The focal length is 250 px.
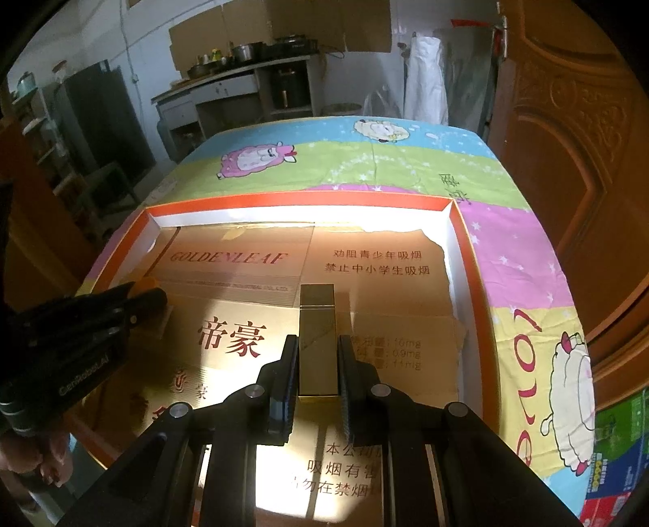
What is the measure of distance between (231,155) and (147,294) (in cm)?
28.0

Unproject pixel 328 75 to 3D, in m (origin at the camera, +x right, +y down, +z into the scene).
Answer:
(0.062, -1.472, 1.382)

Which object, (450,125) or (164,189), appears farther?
(450,125)

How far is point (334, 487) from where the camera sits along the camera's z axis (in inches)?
3.72

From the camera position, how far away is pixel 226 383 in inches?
5.16

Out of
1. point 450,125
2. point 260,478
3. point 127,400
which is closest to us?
point 260,478

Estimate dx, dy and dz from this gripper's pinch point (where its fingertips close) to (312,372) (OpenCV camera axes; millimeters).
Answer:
(-4, 5, -26)

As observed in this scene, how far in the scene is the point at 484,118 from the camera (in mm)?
723

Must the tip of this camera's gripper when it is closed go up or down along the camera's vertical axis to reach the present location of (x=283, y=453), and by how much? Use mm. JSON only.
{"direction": "down", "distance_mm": 56}

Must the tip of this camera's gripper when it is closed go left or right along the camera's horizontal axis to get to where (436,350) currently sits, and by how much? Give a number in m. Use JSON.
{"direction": "right", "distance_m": 0.067}

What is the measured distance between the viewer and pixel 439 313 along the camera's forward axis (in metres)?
0.144

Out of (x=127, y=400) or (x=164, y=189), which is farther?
(x=164, y=189)

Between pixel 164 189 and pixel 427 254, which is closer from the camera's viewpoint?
pixel 427 254

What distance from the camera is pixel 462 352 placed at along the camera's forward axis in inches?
4.97

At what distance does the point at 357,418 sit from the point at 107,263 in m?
0.243

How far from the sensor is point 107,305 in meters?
0.134

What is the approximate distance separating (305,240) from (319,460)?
0.154m

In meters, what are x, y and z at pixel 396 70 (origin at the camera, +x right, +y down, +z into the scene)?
(0.553, -1.506, 1.289)

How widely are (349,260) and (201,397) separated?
13.6 cm

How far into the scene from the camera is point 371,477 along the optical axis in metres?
0.095

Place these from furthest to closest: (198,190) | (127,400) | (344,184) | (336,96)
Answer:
(336,96) → (198,190) → (344,184) → (127,400)

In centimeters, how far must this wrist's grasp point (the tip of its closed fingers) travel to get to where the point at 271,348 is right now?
3.3

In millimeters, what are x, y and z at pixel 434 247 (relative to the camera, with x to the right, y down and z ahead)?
(86, -23, 175)

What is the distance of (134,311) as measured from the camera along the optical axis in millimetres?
126

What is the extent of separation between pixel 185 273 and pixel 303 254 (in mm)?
101

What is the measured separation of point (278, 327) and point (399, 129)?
365mm

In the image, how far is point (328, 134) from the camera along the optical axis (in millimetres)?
337
